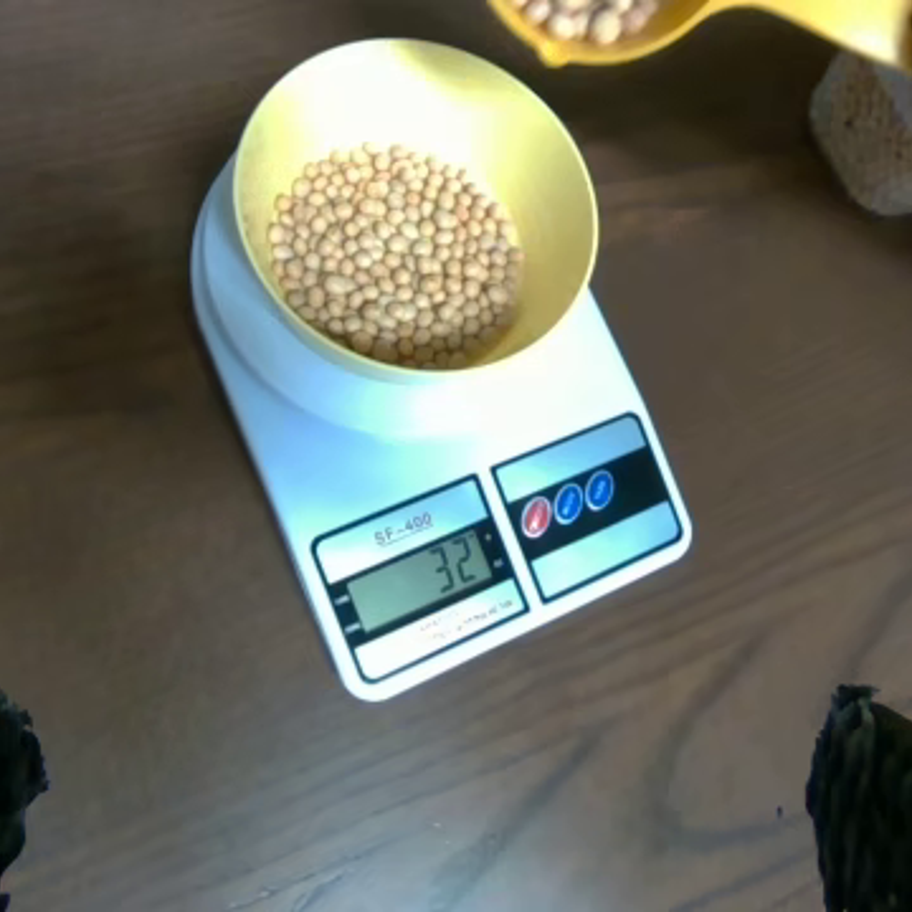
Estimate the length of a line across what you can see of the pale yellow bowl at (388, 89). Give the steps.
Physical size ≈ 11.4 cm
Opposite edges: (264, 280), (565, 130)
Size in the image = √((565 − 264)² + (280 − 130)²) = 336 px
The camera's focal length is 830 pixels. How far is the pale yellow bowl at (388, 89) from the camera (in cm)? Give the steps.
Depth = focal length × physical size ÷ size in the image = 830 × 11.4 ÷ 336 = 28.2 cm
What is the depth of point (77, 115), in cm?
32.9
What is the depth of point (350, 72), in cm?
27.2
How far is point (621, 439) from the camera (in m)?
0.33
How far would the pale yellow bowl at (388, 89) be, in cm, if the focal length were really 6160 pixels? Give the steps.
Depth = focal length × physical size ÷ size in the image = 6160 × 11.4 ÷ 336 = 209.0 cm
